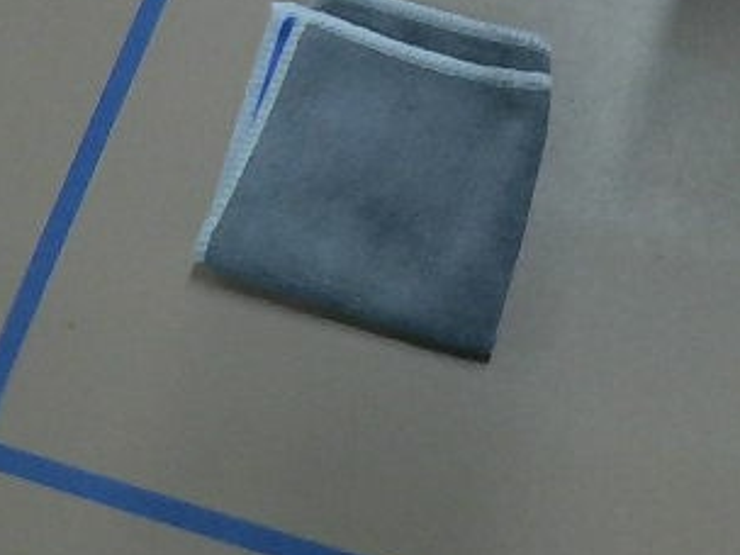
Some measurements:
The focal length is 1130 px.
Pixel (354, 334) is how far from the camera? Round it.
It's roughly 0.45 metres from the lens.
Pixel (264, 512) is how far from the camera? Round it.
It's roughly 0.44 metres from the lens.
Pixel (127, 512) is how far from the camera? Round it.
It's roughly 0.45 metres from the lens.
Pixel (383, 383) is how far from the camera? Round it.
It's roughly 0.45 metres from the lens.
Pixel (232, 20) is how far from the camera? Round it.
It's roughly 0.49 metres from the lens.
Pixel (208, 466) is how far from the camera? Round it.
It's roughly 0.45 metres from the lens.
